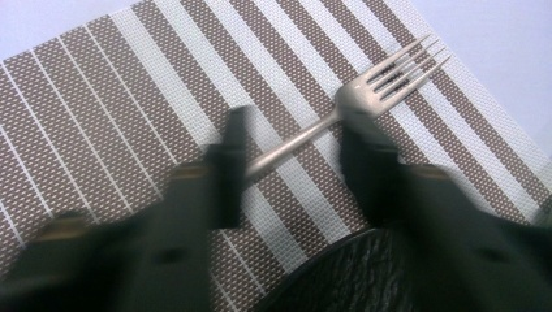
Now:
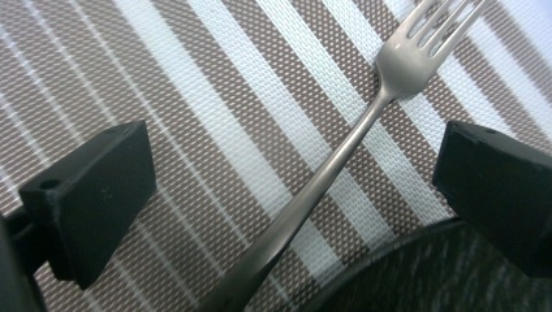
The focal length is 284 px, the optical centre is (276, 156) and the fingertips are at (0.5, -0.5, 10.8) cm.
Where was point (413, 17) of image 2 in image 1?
[372, 72]
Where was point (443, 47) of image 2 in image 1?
[395, 96]
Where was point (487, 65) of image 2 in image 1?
[436, 117]
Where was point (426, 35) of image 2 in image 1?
[382, 86]
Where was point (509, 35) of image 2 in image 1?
[453, 96]
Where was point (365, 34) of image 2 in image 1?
[329, 79]
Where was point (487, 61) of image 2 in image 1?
[436, 114]
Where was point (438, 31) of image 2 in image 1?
[392, 85]
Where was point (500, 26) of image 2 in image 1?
[447, 90]
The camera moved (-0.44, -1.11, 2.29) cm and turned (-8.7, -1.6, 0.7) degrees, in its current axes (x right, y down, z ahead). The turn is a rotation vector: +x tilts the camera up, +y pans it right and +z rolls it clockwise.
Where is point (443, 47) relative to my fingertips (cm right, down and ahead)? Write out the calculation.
In image 1: (395, 96)
Lens distortion: small
With the camera's turn undone = (395, 96) rotated by (8.7, 1.6, -0.7) degrees = (409, 46)
Shift in x = 409 - 443 = -34 px
Pixels from centre = 409 - 276 = 133 px
Depth = (focal length × move right - pixels from centre × move ahead) / shift = (284 × (-0.44) - 133 × 2.29) / (-34) = (-124.96 - 304.57) / (-34) = -429.53 / (-34) = 12.6 cm
Right of the camera = (x - centre x) × depth / focal length = (443 - 276) × 12.6 / 284 = 7.4 cm
Down from the camera = (y - centre y) × depth / focal length = (47 - 156) × 12.6 / 284 = -4.8 cm
Offset = (right, down, depth) - fingertips = (7.4, -4.8, 12.6) - (0.5, -0.5, 10.8) = (6.9, -4.3, 1.8) cm
Is that point where the fingertips would close? no
